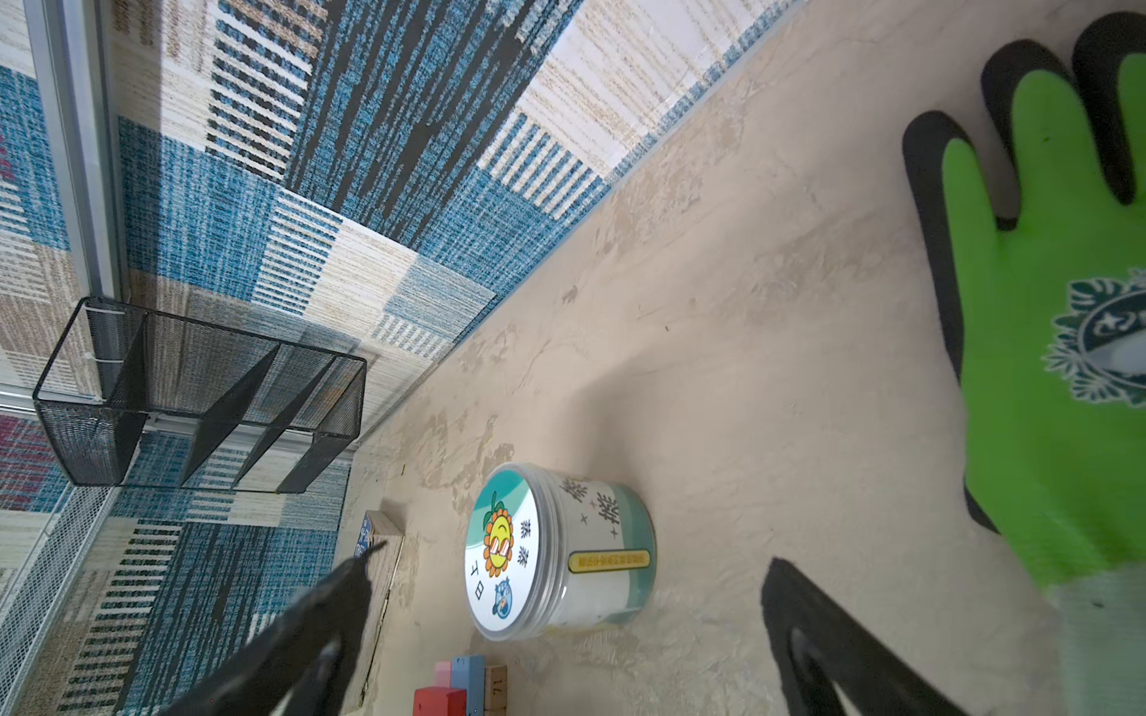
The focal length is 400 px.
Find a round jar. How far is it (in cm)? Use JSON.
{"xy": [558, 535], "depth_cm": 20.2}
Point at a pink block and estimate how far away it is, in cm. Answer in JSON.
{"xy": [443, 667], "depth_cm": 33.5}
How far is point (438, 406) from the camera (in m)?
0.58
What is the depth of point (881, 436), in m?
0.17
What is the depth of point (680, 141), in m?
0.33
